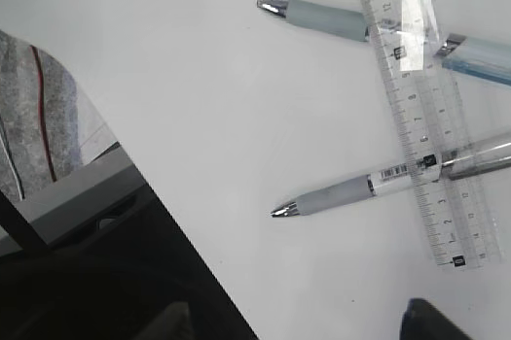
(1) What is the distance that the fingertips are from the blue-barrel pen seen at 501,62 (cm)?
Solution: 15.3 cm
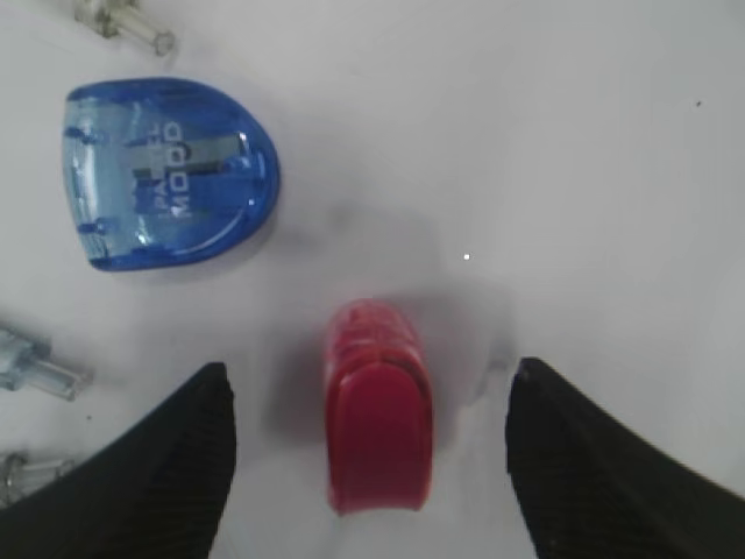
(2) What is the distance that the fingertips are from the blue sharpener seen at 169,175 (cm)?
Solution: 5.7 cm
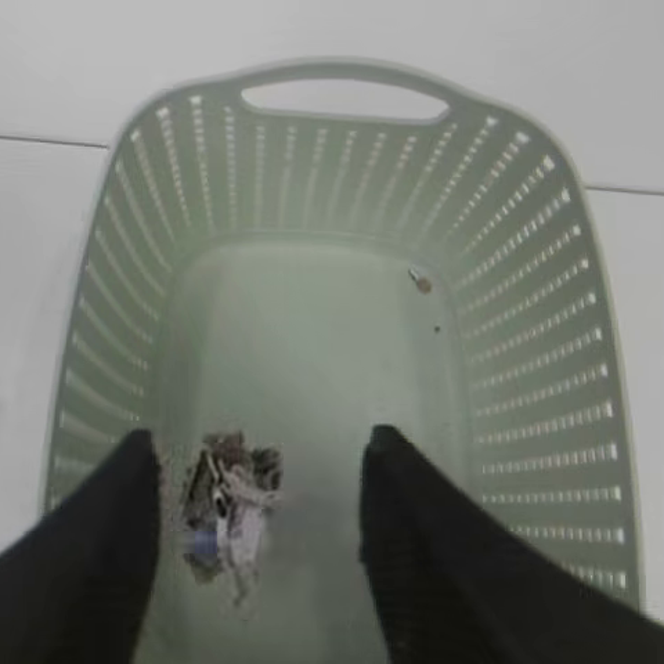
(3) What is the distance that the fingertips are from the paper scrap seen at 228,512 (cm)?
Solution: 15.2 cm
